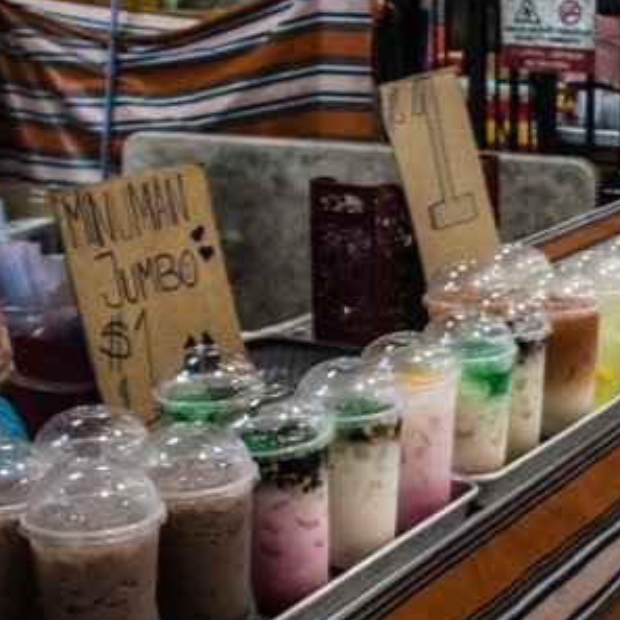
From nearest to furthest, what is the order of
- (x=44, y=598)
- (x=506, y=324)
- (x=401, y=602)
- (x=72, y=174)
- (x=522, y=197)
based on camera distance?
1. (x=44, y=598)
2. (x=401, y=602)
3. (x=506, y=324)
4. (x=522, y=197)
5. (x=72, y=174)

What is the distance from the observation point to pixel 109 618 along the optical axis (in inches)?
56.5

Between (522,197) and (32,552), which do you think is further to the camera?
(522,197)

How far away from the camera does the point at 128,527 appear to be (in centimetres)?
143

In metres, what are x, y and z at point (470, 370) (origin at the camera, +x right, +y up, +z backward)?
(0.20, -0.07, -2.00)

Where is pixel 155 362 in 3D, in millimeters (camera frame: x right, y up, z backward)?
(-197, -66, -2071)

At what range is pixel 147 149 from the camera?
5.43 m

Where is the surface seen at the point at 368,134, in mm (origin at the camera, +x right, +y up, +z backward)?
(210, 629, -5778)

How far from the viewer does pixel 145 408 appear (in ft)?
6.68

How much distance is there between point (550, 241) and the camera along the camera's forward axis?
3419 millimetres

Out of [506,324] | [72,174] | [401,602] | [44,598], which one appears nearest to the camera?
[44,598]

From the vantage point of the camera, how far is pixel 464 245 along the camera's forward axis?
279cm

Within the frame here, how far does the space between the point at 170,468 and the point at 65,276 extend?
63 centimetres

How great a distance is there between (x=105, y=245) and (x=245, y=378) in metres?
0.29

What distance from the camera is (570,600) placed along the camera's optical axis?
86.5 inches

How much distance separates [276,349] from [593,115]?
7.51 ft

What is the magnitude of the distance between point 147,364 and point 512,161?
263 centimetres

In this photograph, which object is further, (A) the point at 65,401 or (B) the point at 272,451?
(A) the point at 65,401

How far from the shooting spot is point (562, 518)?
213 centimetres

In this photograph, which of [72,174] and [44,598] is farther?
[72,174]

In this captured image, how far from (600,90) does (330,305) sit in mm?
2604

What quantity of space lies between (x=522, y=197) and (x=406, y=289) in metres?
1.90

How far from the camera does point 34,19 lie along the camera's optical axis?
6696 millimetres
